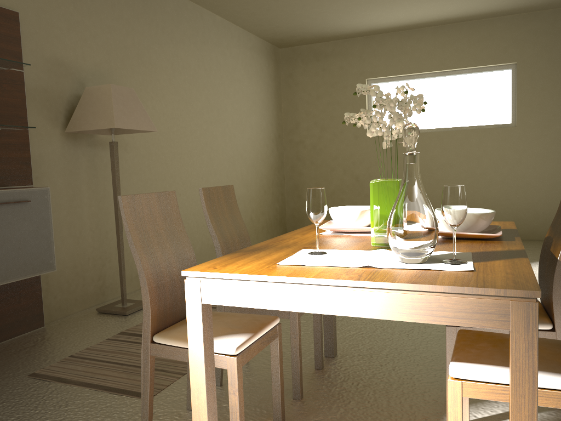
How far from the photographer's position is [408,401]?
2.25 m

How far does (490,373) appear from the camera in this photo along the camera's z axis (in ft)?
4.72

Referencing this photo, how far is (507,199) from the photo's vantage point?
6.63m

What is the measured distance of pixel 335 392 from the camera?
2.37 meters

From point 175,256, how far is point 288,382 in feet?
3.11

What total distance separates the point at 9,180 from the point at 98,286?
1.22 m

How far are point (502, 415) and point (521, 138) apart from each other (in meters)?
5.28

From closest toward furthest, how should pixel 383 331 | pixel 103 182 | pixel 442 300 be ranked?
1. pixel 442 300
2. pixel 383 331
3. pixel 103 182

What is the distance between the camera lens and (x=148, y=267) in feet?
6.23

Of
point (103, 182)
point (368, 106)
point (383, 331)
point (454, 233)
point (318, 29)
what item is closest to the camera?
point (454, 233)

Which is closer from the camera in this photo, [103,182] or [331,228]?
[331,228]

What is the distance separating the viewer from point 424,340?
3017 mm

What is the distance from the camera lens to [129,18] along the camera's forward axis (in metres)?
4.50

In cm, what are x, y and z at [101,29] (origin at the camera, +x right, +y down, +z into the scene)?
(-154, -155, 417)

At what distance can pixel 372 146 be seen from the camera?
729cm

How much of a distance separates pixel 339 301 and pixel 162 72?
4204 millimetres

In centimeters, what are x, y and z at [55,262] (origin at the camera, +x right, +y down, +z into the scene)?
(-151, 35, 326)

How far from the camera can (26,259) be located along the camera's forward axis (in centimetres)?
306

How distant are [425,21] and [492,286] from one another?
619cm

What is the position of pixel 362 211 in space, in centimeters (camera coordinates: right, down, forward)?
(36, 0, 216)

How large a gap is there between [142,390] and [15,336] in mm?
1939

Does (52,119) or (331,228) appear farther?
(52,119)

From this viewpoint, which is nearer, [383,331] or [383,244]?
[383,244]
